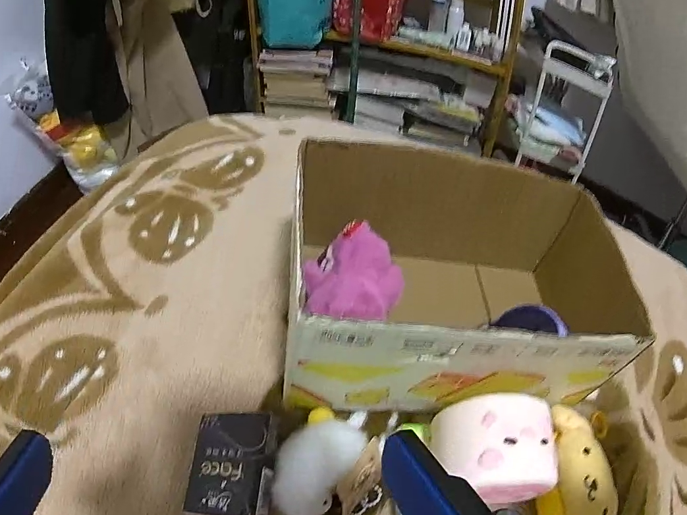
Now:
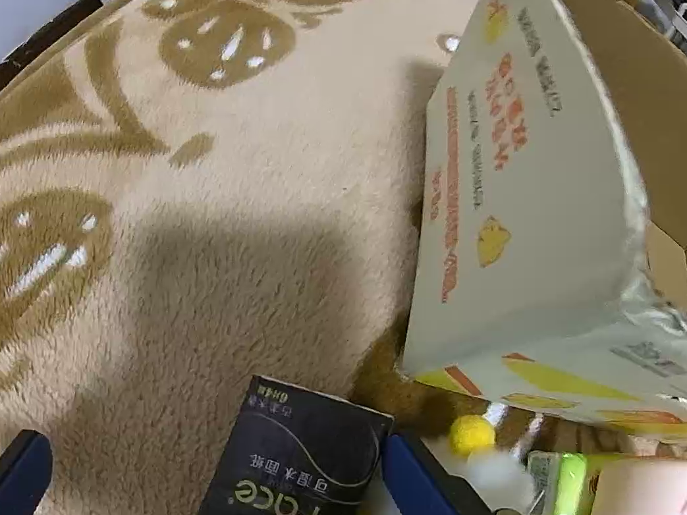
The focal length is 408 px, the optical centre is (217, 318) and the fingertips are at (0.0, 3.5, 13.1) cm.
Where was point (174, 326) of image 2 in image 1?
[157, 400]
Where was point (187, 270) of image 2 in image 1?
[161, 371]
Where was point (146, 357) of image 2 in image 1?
[144, 418]
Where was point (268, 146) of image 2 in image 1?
[199, 296]
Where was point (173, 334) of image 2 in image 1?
[157, 404]
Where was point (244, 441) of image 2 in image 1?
[201, 445]
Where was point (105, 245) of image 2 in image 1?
[113, 364]
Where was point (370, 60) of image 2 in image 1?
[259, 226]
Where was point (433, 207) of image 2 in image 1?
[292, 314]
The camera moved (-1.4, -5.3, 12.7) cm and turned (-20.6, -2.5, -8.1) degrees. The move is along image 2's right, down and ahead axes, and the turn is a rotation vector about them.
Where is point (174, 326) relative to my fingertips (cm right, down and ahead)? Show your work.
Same point in image 1: (157, 400)
Lens distortion: small
Without the rotation = (157, 400) rotated by (20.6, 2.5, 8.1) degrees = (175, 244)
Parallax in y = 244 - 326 = -82 px
Pixels from centre = 244 - 318 = -74 px
Depth = (focal length · move down - pixels from centre · move ahead) / parallax = (408 · (-5.3) - (-74) · 12.7) / (-82) = (-2162.4 - (-939.8)) / (-82) = -1222.6 / (-82) = 14.9 cm
Right of the camera = (x - centre x) · depth / focal length = (174 - 217) · 14.9 / 408 = -1.6 cm
Down from the camera = (y - centre y) · depth / focal length = (326 - 318) · 14.9 / 408 = 0.3 cm
Offset = (right, down, depth) - fingertips = (-1.6, 0.3, 14.9) - (0.0, 3.5, 13.1) = (-1.6, -3.2, 1.8) cm
Between the fingers? no
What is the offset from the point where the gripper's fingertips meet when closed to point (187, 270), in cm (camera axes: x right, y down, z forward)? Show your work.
Same point in image 1: (161, 371)
Lens distortion: small
Without the rotation = (161, 371) rotated by (20.6, 2.5, 8.1) degrees = (182, 215)
Parallax in y = 215 - 270 = -55 px
Pixels from centre = 215 - 318 = -103 px
Depth = (focal length · move down - pixels from centre · move ahead) / parallax = (408 · (-5.3) - (-103) · 12.7) / (-55) = (-2162.4 - (-1308.1)) / (-55) = -854.3 / (-55) = 15.5 cm
Right of the camera = (x - centre x) · depth / focal length = (187 - 217) · 15.5 / 408 = -1.1 cm
Down from the camera = (y - centre y) · depth / focal length = (270 - 318) · 15.5 / 408 = -1.8 cm
Offset = (right, down, depth) - fingertips = (-1.1, -1.8, 15.5) - (0.0, 3.5, 13.1) = (-1.1, -5.3, 2.4) cm
Between the fingers? no
